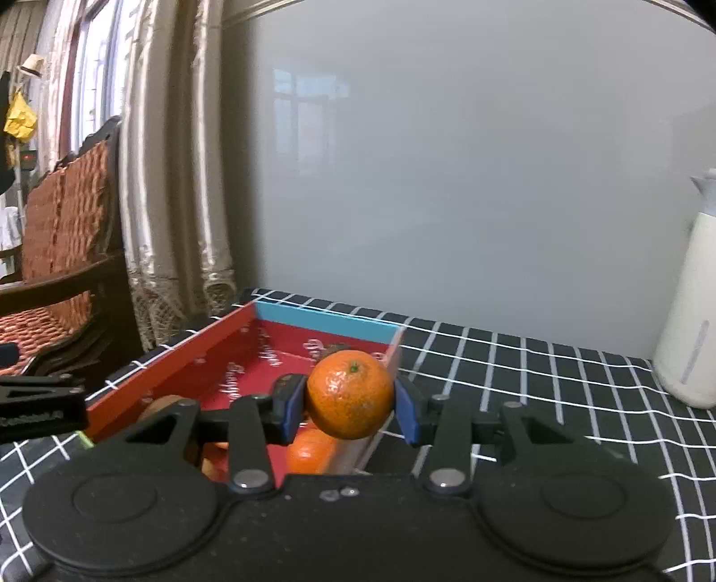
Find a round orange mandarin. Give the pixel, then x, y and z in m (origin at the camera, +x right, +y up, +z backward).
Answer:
(349, 394), at (0.000, -0.031, -0.110)

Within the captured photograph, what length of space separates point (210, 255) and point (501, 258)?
18.42 inches

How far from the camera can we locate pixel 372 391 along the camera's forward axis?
4.43 inches

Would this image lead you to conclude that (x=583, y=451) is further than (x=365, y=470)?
No

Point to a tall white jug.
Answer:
(689, 314)

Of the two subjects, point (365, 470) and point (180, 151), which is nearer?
point (365, 470)

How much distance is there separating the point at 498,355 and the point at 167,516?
372 mm

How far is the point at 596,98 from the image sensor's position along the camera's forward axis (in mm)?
271

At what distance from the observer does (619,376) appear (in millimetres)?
290

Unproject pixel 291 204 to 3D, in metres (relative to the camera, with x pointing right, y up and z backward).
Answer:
(-0.097, 0.163, -0.529)

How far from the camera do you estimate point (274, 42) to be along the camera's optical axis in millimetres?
436

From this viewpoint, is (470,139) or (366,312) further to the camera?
(366,312)

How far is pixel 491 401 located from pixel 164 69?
2.211 ft

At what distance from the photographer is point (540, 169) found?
1.130 feet

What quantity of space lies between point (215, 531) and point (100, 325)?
753 millimetres

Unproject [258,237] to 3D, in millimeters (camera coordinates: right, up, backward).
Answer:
(-168, 120, -587)

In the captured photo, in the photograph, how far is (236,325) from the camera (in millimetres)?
325

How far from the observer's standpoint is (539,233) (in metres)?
0.37

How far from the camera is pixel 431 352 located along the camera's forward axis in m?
0.36
